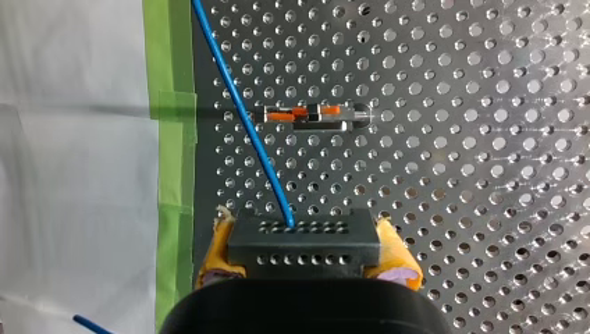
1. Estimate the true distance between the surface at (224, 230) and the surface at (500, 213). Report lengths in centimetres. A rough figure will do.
Roughly 25cm.
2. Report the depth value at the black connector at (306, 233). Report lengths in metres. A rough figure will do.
That's 0.12m.
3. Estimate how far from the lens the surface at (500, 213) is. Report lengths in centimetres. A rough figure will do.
It's roughly 31cm from the lens.
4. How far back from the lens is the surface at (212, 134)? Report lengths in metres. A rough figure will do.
It's about 0.38m away.
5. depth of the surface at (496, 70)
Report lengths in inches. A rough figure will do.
It's roughly 12in from the lens.
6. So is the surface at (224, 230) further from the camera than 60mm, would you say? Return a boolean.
true
